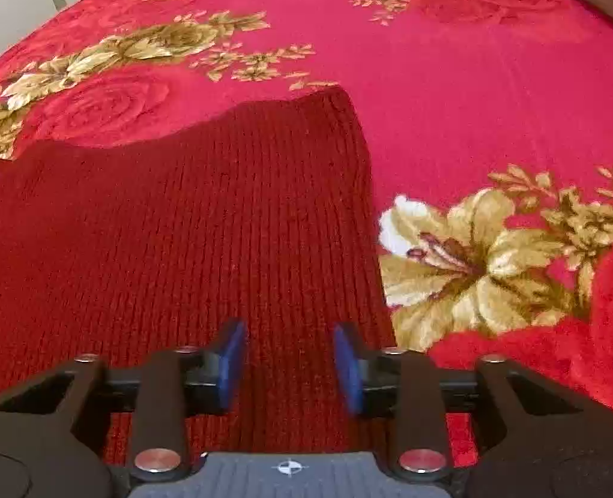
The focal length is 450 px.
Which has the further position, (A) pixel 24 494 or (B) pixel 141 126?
(B) pixel 141 126

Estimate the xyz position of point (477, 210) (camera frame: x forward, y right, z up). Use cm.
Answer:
(28.0, 11.2, 2.4)

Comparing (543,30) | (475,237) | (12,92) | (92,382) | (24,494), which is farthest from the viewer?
(12,92)

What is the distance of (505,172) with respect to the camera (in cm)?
30.2

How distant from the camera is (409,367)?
0.092 meters

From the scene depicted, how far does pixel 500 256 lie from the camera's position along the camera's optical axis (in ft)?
0.830

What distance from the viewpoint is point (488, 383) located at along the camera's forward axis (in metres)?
0.082

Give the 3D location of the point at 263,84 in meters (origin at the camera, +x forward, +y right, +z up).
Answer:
(0.433, -0.043, 0.166)

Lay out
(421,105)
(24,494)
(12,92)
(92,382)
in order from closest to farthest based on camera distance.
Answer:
(24,494), (92,382), (421,105), (12,92)

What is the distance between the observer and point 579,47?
44.4cm

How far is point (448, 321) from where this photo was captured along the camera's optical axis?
0.755ft

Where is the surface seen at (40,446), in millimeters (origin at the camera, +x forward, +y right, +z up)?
(55, -40, -31)

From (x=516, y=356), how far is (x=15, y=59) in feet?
3.147

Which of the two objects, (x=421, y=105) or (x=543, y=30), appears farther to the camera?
(x=543, y=30)

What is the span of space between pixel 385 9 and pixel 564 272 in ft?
1.545

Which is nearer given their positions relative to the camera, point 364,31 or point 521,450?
point 521,450

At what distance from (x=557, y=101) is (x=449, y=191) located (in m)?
0.184

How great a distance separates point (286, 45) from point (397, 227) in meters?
0.326

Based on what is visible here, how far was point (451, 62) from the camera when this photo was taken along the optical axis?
0.427 m

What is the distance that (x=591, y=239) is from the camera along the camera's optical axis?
0.251 metres

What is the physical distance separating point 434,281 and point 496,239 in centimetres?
5.3

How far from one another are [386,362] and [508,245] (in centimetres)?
19.3

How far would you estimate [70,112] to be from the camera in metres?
0.470
